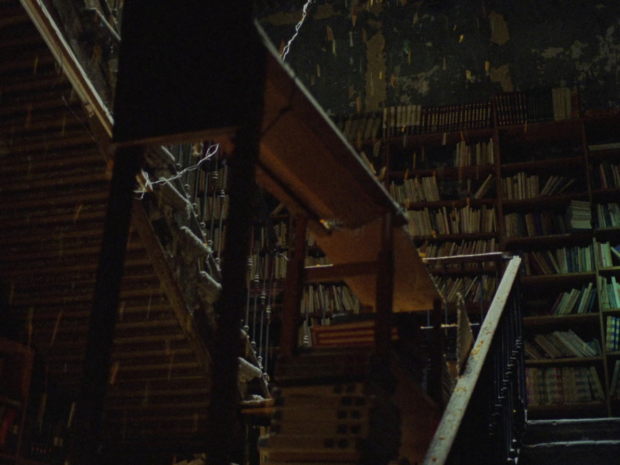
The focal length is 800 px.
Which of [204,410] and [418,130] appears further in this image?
[418,130]

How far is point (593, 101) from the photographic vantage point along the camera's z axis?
6.91m

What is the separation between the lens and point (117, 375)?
4.44 meters

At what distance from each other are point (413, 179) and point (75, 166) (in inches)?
141

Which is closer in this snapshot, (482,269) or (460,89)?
(482,269)

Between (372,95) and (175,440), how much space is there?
407cm

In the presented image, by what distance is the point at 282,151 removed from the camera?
230 cm

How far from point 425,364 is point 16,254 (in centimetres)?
234

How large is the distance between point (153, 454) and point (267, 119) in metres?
3.36

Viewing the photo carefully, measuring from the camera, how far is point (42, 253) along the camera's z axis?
4.23 m

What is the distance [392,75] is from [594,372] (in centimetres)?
341

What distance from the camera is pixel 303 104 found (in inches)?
81.9

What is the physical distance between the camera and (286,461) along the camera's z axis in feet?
8.57

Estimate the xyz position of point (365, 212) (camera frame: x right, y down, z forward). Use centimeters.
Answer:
(18, -7, 267)

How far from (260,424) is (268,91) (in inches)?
137

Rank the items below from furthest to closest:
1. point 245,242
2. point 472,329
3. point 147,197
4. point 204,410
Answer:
1. point 472,329
2. point 204,410
3. point 147,197
4. point 245,242

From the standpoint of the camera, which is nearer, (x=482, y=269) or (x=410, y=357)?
(x=410, y=357)

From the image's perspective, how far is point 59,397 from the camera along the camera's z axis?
16.4 ft

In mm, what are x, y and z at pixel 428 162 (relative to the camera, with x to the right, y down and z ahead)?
(1054, -622, 7135)

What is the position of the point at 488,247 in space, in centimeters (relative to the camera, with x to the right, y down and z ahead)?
(142, 12, 636)

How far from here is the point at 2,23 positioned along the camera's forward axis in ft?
11.2

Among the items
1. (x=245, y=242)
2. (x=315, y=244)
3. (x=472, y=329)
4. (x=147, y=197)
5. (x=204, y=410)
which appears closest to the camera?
(x=245, y=242)

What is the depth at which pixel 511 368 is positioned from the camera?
399 centimetres
